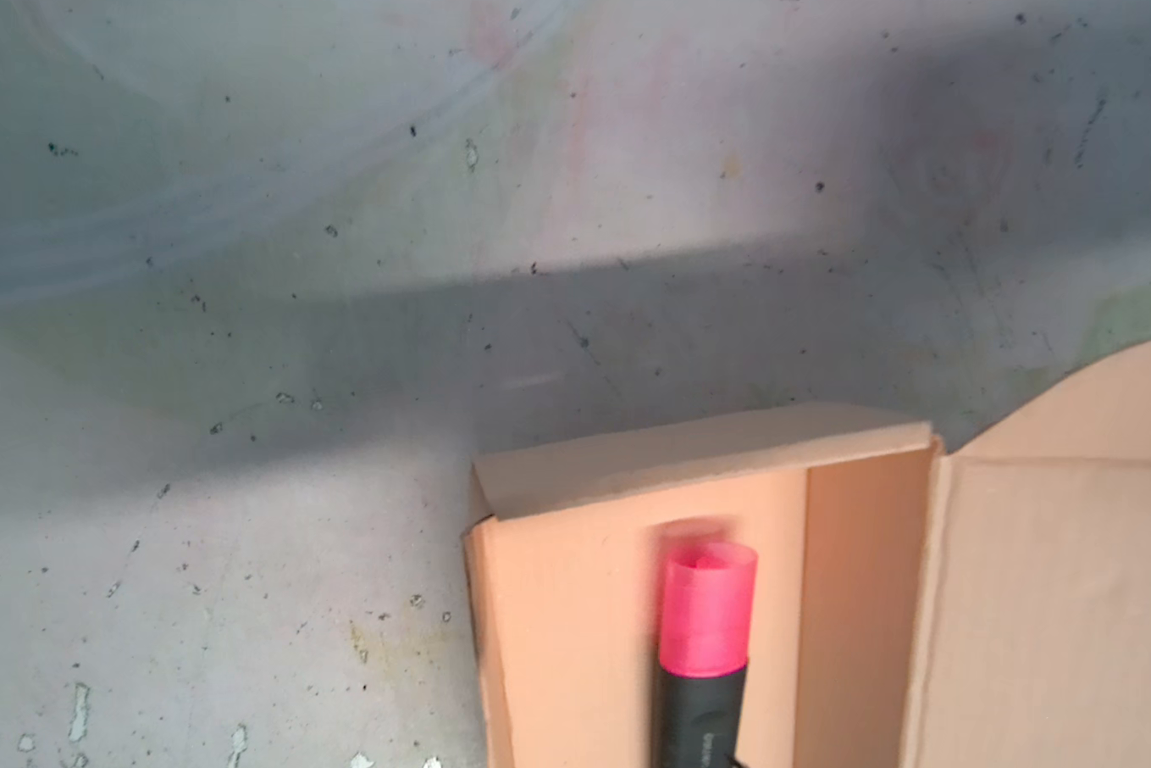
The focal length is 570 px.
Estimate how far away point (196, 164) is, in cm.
16.2
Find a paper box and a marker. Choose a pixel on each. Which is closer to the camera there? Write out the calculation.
Paper box: at (1058, 676), depth: about 13.5 cm
Marker: at (708, 581), depth: about 17.7 cm
Comparison: 13.5 < 17.7
Closer to the camera: paper box
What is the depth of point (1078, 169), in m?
0.21
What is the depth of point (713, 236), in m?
0.19
